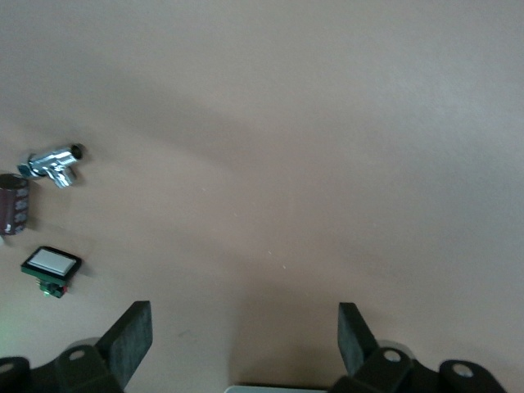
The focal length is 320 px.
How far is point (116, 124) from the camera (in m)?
0.300
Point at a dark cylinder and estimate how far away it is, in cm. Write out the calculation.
Pixel: (12, 205)
Opposite edges: (14, 173), (14, 234)
Span in pixels = 234 - 173 = 61 px
Actual span ~ 6.6 cm
Depth = focal length * actual span / span in pixels = 320 * 6.6 / 61 = 34.6 cm
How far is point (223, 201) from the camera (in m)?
0.329
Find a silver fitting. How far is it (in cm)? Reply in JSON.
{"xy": [53, 164], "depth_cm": 30.1}
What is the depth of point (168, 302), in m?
0.396
